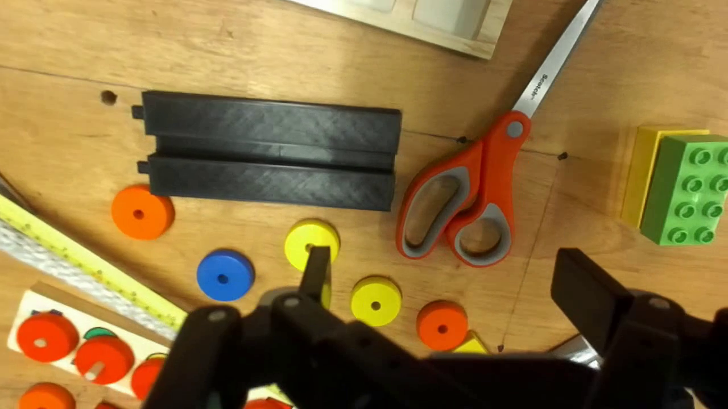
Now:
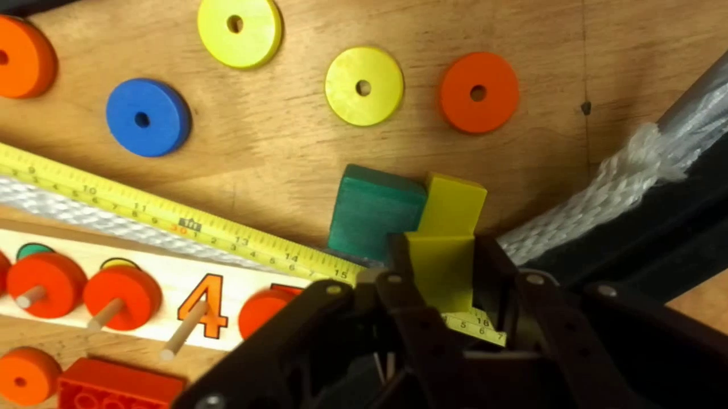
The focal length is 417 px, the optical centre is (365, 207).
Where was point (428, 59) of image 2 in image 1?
[420, 295]
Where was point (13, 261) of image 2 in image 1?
[82, 335]
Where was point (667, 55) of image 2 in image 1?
[553, 335]
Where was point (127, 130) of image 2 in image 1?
[210, 282]
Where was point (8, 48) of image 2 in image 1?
[146, 210]
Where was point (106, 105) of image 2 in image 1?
[199, 262]
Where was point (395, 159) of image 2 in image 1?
hidden
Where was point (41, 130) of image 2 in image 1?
[139, 254]
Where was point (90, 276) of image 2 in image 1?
[138, 361]
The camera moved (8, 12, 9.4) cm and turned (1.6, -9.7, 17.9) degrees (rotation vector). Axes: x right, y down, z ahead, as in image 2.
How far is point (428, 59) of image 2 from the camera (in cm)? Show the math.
Match in image 1: (420, 295)
Lens distortion: small
With the camera's turn undone = (420, 295) rotated by (-1.6, 9.7, -17.9) degrees = (522, 278)
Parallax in y = 278 - 59 = 219 px
Pixels from centre = 278 - 207 = 71 px
Depth = (focal length * move down - pixels from centre * move ahead) / parallax = (417 * 12 - 71 * 9.4) / 219 = (5004 - 667.4) / 219 = 4336.6 / 219 = 19.8 cm
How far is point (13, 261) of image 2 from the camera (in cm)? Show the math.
Match in image 1: (82, 335)
Lens distortion: small
With the camera's turn undone = (82, 335) rotated by (-1.6, 9.7, -17.9) degrees = (221, 401)
Parallax in x = 221 - 13 = 208 px
Pixels from centre = 221 - 365 = -144 px
Depth = (focal length * move right - pixels from centre * move ahead) / parallax = (417 * 8 - (-144) * 9.4) / 208 = (3336 - (-1353.6)) / 208 = 4689.6 / 208 = 22.5 cm
